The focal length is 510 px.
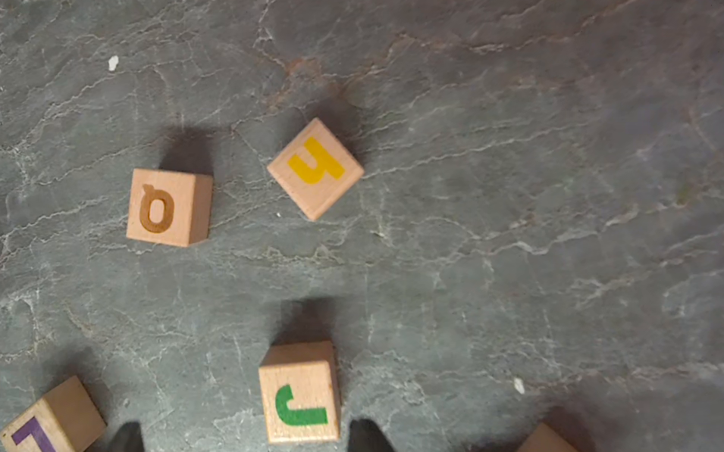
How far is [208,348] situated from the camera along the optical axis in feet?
0.799

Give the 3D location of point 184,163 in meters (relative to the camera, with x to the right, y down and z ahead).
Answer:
(-0.087, -0.028, 0.238)

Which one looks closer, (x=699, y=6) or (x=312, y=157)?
(x=312, y=157)

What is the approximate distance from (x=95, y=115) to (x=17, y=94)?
4.8 centimetres

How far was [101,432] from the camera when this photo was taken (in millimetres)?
243

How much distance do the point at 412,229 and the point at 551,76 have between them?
85 millimetres

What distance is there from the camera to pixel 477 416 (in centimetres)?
24.7

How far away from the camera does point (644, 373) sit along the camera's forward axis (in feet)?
0.812

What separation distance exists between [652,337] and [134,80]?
252 mm

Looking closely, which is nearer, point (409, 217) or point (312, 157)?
point (312, 157)

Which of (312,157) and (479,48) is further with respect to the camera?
(479,48)

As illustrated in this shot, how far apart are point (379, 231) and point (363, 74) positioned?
6.8cm

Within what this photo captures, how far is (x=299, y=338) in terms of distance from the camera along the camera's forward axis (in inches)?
9.62

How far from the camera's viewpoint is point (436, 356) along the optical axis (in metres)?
0.246

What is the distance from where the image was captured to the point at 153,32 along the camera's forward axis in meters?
0.234

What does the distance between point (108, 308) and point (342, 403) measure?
0.399 ft

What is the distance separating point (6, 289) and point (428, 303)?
0.700 feet

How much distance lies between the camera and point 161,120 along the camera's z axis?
237mm

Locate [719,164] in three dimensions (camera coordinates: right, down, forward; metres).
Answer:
(0.138, -0.025, 0.243)

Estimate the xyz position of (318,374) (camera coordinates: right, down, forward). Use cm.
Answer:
(-2.0, 5.5, 21.5)

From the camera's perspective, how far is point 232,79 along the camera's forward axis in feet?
0.775
